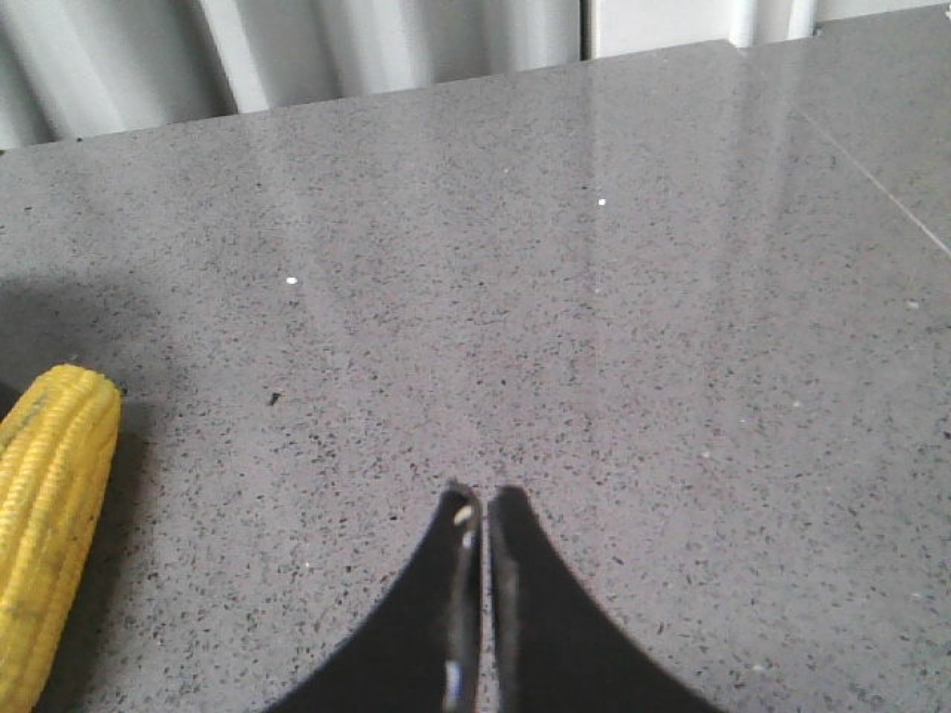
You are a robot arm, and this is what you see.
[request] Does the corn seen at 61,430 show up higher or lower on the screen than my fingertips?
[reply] higher
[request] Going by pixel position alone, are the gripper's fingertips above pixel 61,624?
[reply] yes
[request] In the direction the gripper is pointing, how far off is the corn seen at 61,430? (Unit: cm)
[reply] 16.7
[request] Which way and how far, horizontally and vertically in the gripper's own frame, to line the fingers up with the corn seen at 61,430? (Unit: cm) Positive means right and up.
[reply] -16.6, -6.6
